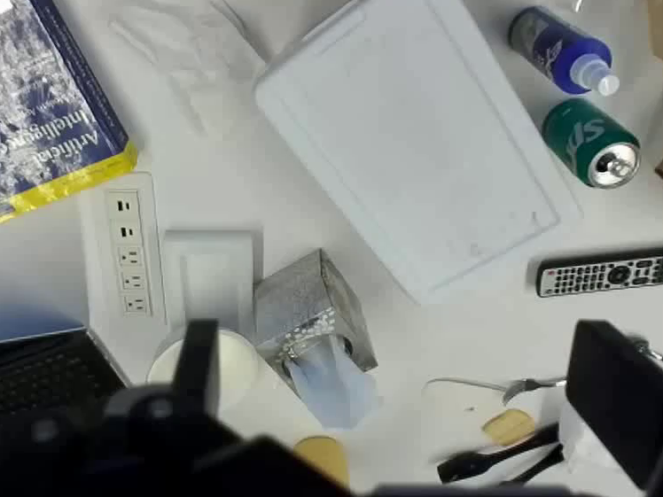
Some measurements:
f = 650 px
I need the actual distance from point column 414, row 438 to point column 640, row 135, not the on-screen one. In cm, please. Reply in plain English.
About 56.9cm, straight-line.
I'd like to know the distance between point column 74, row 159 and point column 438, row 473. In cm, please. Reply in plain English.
Close to 80.5cm.
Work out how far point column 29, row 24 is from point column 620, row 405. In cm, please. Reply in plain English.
It comes to 67.6cm.
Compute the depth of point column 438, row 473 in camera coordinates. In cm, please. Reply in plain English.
The depth is 114.1cm.
